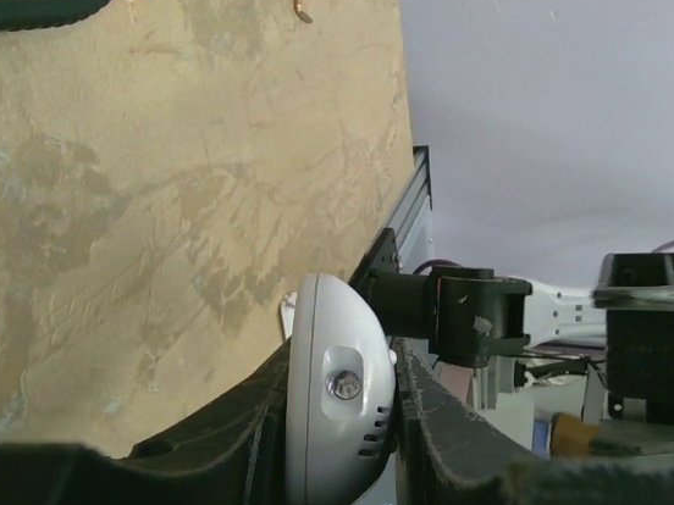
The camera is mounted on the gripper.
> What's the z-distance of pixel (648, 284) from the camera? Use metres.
The camera is 0.204 m from pixel (648, 284).
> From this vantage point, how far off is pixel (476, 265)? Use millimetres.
Approximately 800 mm.
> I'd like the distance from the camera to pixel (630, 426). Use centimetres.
18.7 cm, roughly.
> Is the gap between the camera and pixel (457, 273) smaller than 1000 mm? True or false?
True
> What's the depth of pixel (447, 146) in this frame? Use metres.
Close to 0.719 m.
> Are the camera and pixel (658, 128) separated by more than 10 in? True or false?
True
